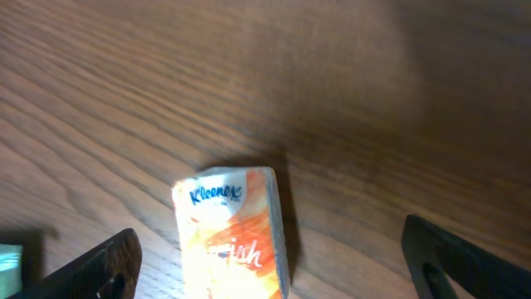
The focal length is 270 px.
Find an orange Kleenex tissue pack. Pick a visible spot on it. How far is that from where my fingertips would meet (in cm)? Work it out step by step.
Where the fingertips would meet: pixel (262, 247), depth ~ 9.5 cm
Orange Kleenex tissue pack: pixel (226, 199), depth ~ 13.9 cm
Ahead = object depth - fingertip depth = 13.9 - 9.5 = 4.4 cm
Right of the fingertips ~ -1.9 cm
Down from the fingertips ~ -0.8 cm
Straight-line distance = sqrt(ahead**2 + right**2 + down**2) = sqrt(4.4**2 + (-1.9)**2 + (-0.8)**2) = 4.9 cm
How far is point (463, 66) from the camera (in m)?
0.156
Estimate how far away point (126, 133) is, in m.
0.179
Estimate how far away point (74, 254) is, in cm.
17.6
